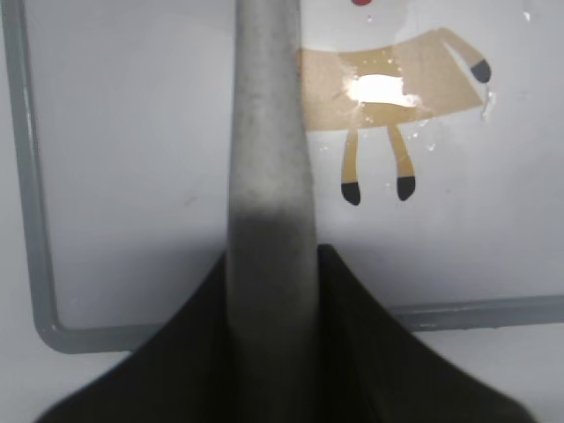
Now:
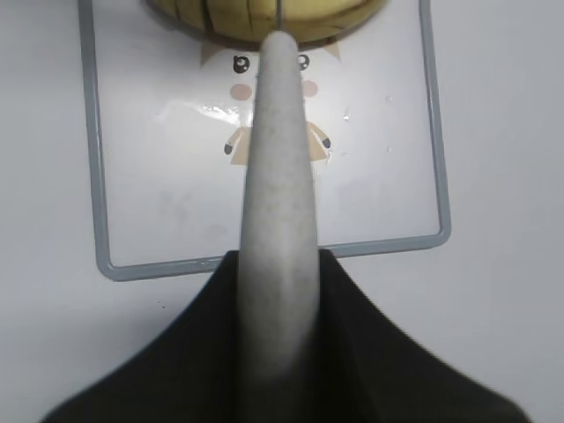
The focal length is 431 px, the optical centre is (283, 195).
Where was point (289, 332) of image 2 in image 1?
moved
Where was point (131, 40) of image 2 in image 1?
out of view
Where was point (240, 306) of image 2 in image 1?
on the gripper
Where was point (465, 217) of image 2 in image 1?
out of view
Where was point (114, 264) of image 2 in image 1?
[64, 325]
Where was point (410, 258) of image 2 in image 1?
out of view
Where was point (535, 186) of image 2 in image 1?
out of view
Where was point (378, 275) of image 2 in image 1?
out of view
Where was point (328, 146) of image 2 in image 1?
[485, 80]
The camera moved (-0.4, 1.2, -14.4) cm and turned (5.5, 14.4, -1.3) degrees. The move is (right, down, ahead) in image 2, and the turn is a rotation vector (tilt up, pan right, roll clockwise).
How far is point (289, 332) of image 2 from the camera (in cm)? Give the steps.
Same point in image 1: it moved, so can't triangulate
Depth by eye ≈ 8.5 cm
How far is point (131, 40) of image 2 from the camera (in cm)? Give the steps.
Same point in image 1: out of view, so can't triangulate
Depth by eye ≈ 26.7 cm
